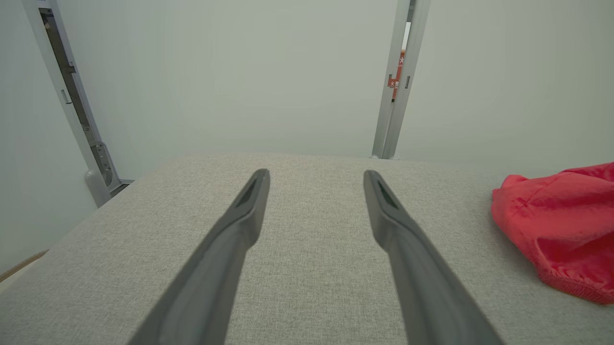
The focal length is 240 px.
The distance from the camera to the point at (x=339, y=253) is 25.6 centimeters.
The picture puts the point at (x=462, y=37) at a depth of 61.5 centimeters.
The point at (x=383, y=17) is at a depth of 60.6 centimeters.
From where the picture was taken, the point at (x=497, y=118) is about 70.8 centimeters away.
